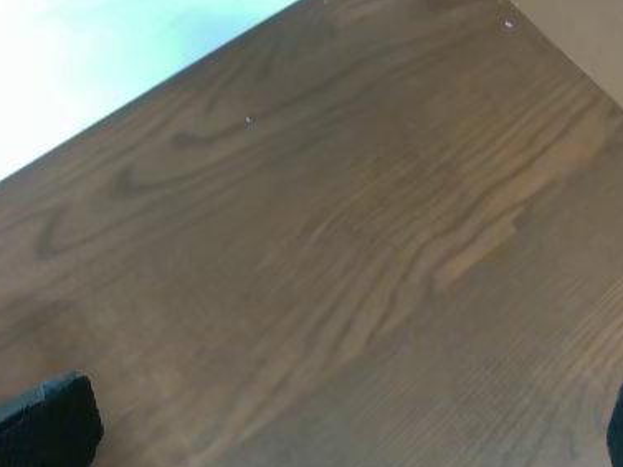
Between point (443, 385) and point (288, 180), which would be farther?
point (288, 180)

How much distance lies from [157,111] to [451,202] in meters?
0.32

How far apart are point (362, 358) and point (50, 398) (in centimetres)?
41.0

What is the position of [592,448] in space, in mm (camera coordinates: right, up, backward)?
(240, -183, -441)

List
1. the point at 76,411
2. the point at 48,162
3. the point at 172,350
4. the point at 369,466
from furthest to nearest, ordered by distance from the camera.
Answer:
the point at 48,162 > the point at 172,350 > the point at 369,466 > the point at 76,411

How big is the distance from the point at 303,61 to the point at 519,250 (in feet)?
0.99

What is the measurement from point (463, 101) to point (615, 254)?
214 millimetres

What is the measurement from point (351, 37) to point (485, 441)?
43.1 cm

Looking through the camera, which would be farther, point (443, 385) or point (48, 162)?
point (48, 162)

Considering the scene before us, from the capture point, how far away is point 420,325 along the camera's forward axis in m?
0.48

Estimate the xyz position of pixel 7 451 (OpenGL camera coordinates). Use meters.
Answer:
(-0.043, -0.031, -0.079)

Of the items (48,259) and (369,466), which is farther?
(48,259)

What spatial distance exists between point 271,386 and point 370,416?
0.299 ft

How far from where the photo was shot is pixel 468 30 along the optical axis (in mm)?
577

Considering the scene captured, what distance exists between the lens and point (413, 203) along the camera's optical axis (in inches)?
20.54

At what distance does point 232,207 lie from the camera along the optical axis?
1.763ft

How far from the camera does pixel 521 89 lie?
1.802ft

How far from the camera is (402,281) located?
0.50 meters

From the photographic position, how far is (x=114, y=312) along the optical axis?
515 millimetres

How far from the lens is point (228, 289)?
51.2 centimetres

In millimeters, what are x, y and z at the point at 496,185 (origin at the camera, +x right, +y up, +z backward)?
(184, 48, -519)

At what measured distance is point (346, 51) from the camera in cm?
58.2

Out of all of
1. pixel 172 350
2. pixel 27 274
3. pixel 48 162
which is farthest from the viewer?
pixel 48 162
